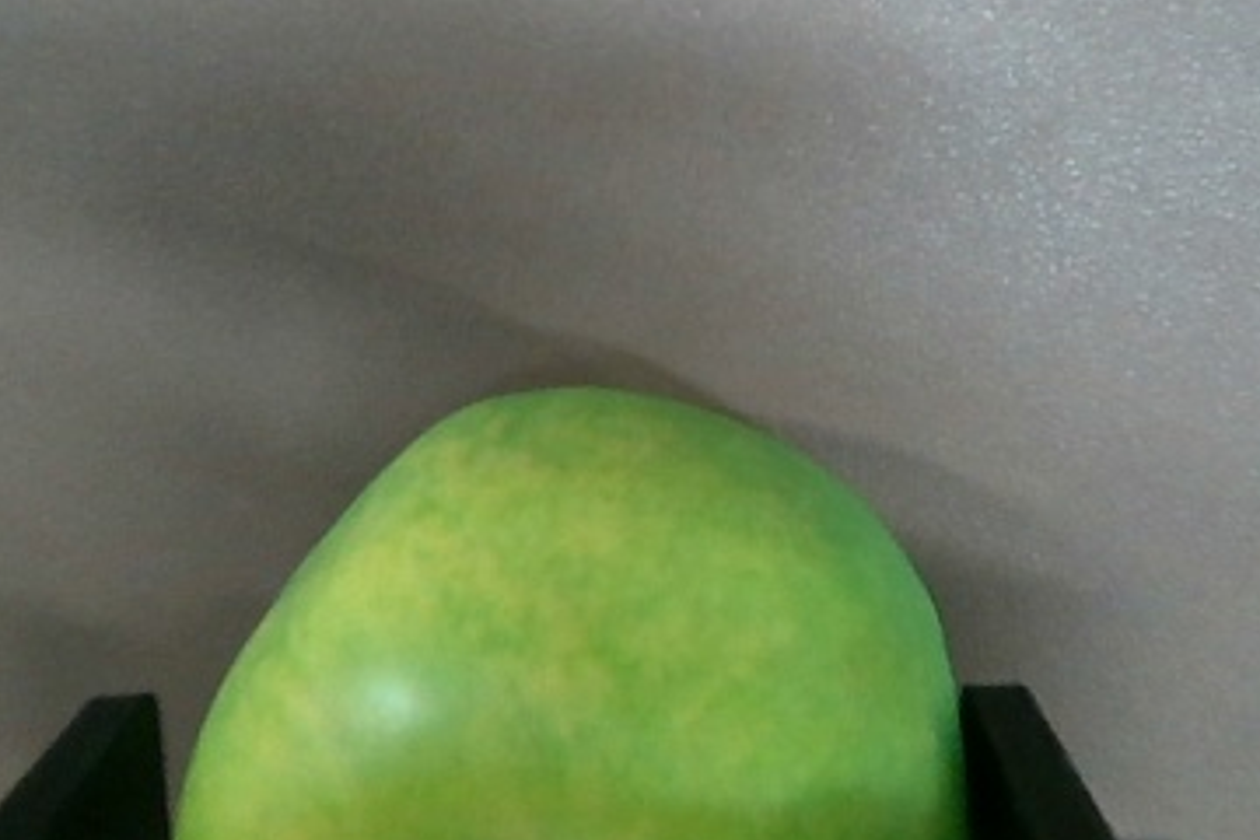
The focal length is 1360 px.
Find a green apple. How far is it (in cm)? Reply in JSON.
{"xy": [579, 761], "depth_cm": 11.4}
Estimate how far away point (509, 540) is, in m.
0.122
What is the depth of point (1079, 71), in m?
0.162
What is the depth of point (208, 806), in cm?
12.4
